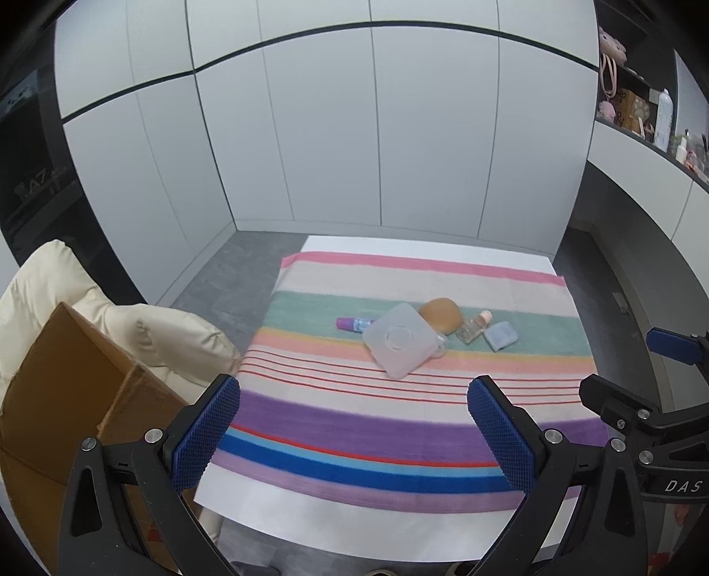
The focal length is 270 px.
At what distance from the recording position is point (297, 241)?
1.392 m

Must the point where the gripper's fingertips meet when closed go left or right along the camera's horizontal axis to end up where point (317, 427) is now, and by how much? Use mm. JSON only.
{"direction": "left", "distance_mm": 42}

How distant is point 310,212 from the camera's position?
1328 millimetres

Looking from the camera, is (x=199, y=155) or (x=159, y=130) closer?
(x=159, y=130)

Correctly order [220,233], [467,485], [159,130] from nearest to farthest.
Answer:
[467,485], [159,130], [220,233]

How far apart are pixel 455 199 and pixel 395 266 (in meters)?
0.778

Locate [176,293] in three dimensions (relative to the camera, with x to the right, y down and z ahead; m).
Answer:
(-0.885, -0.029, 1.162)

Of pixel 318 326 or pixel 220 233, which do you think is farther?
pixel 220 233

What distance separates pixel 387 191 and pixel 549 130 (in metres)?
0.776

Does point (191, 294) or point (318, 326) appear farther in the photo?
point (191, 294)

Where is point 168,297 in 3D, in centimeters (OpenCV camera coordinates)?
(-90.1, -1.0, 110.9)

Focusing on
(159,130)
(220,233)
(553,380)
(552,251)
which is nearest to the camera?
(553,380)

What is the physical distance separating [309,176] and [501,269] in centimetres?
100.7

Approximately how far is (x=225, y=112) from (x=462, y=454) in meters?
1.516

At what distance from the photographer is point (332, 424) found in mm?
300

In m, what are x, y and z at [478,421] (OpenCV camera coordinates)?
(0.050, 0.049, 0.093)

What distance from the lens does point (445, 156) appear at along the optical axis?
94.6 centimetres

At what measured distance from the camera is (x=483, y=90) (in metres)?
0.693

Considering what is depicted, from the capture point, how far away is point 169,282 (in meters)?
1.103

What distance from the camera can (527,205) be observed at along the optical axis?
3.151ft

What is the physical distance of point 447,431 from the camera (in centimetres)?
28.1

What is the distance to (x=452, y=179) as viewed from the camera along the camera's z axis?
1.004 meters

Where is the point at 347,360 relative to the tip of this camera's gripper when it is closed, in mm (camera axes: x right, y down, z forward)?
(-7, 48, 232)

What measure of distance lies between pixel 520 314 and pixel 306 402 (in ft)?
1.180

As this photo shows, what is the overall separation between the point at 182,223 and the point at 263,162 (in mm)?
503

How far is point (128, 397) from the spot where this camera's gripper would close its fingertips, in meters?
0.197

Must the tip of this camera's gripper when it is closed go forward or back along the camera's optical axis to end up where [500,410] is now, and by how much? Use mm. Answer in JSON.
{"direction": "back", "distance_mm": 52}
